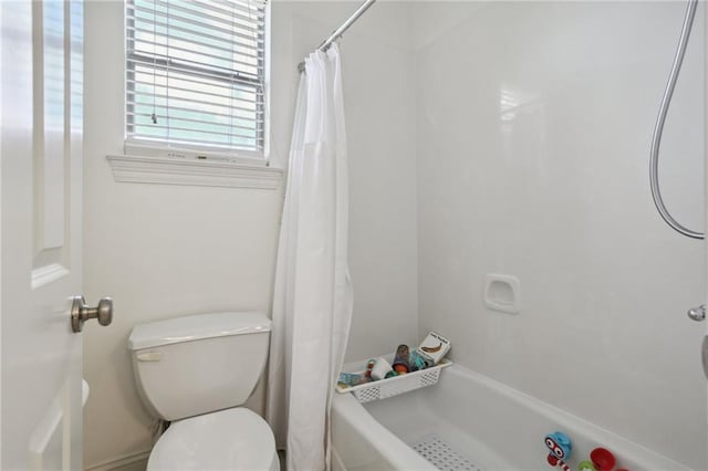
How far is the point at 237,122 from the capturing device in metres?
1.64

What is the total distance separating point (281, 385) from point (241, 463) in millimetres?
574

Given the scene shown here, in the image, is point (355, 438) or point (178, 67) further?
point (178, 67)

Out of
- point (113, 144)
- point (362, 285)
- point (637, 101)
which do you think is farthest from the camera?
point (362, 285)

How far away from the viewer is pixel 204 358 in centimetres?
129

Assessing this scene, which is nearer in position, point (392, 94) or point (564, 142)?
point (564, 142)

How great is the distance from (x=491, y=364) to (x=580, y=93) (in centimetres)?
118

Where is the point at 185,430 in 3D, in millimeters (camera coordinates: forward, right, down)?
(1163, -572, 662)

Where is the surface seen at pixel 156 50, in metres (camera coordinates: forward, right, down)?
(1.45, -0.83, -0.78)

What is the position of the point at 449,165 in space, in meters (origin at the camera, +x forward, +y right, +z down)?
(1.80, 0.50, -0.37)

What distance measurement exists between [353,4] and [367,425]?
204cm

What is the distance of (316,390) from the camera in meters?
1.36

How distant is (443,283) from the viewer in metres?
1.85

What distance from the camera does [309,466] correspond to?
136cm

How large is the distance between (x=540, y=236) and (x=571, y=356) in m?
0.47

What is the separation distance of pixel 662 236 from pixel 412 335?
127cm

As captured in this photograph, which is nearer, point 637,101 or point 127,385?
point 637,101

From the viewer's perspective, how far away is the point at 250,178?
62.0 inches

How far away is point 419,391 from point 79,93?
1793 mm

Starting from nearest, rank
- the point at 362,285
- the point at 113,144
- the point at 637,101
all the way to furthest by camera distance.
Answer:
the point at 637,101
the point at 113,144
the point at 362,285

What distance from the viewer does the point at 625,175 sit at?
1.15 meters

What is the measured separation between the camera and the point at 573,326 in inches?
50.8

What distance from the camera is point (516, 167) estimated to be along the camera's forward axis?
148 centimetres
